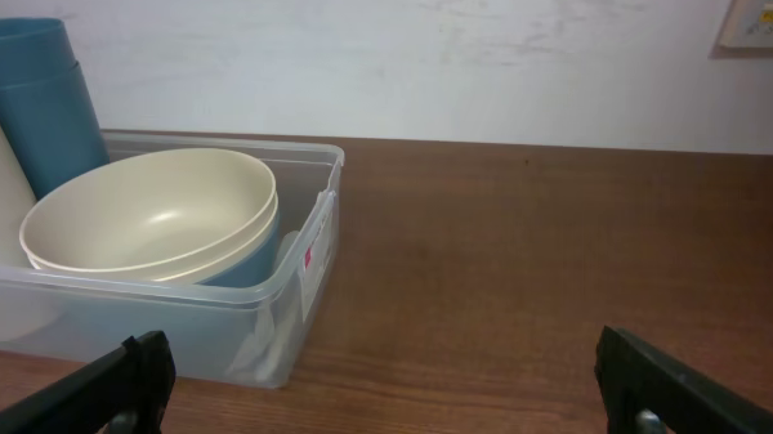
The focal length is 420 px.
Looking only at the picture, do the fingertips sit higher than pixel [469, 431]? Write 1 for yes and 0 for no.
1
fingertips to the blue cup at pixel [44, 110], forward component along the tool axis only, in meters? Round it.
roughly 0.23 meters
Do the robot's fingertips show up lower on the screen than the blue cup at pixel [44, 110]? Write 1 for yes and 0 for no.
1
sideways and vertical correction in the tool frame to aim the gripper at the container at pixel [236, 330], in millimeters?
79 millimeters to the left, 94 millimeters down
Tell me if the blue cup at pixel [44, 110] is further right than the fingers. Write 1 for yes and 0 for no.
0
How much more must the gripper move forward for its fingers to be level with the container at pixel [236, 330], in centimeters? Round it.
roughly 11 centimeters
